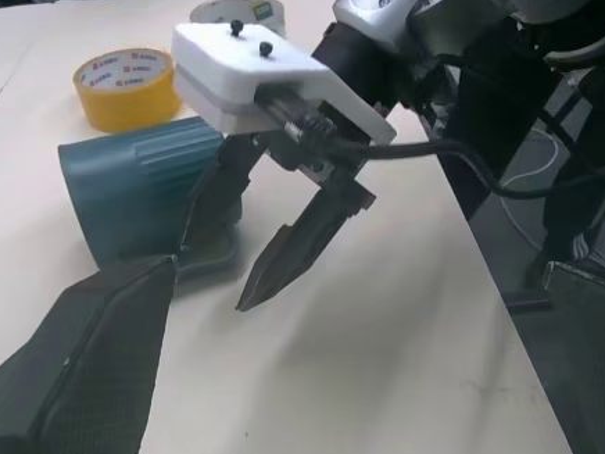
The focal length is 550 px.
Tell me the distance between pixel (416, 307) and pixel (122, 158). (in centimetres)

19.1 centimetres

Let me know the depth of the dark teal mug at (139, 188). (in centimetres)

31.6 centimetres

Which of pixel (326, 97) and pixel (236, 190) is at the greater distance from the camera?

pixel (236, 190)

